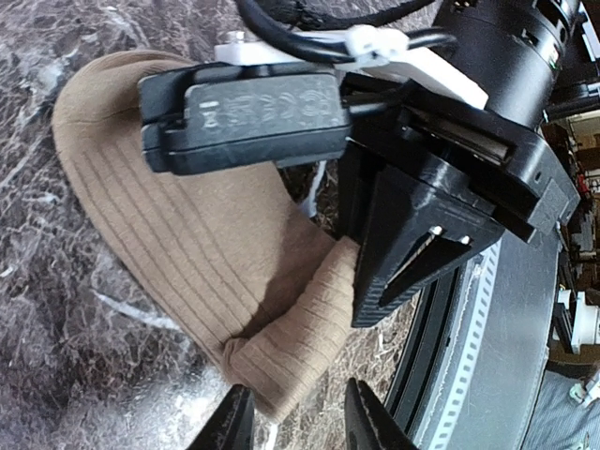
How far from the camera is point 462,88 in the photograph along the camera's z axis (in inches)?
3.08

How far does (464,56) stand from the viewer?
0.294 ft

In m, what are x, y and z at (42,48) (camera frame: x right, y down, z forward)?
(-0.104, -0.074, 0.091)

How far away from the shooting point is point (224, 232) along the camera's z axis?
13.3 centimetres

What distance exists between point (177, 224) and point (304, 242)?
0.188 ft

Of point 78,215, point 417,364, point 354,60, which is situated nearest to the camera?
point 354,60

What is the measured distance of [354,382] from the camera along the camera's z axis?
86 mm

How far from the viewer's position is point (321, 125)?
0.076 metres

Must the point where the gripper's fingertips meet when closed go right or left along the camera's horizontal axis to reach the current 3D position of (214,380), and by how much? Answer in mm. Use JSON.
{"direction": "left", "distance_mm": 36}

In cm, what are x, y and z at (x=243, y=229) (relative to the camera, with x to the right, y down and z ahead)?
(-2.1, 0.1, 13.7)

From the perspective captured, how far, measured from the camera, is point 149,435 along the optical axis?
10.6 centimetres

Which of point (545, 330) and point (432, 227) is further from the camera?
point (545, 330)

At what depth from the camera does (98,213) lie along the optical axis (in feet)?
0.345

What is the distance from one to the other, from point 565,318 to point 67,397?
79.4 cm

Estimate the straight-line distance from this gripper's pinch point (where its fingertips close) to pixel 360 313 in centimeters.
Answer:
5.4

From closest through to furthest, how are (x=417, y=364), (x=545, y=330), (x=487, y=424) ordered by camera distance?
1. (x=417, y=364)
2. (x=487, y=424)
3. (x=545, y=330)

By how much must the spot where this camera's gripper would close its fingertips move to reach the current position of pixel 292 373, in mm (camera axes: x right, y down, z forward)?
(-2, 4, 24)

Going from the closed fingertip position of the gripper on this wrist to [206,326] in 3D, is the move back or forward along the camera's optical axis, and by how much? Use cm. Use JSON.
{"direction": "forward", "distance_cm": 3.3}

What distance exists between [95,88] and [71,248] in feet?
0.199

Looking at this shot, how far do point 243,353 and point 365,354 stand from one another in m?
0.086

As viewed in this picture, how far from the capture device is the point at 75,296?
3.87 inches

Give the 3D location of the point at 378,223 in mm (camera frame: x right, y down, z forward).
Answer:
(31, -1, 112)

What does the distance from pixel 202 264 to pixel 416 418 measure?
0.662 ft

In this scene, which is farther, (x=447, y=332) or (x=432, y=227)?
(x=447, y=332)

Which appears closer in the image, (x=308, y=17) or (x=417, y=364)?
(x=308, y=17)

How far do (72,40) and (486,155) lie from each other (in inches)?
6.35

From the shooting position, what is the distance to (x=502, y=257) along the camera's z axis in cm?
30.0
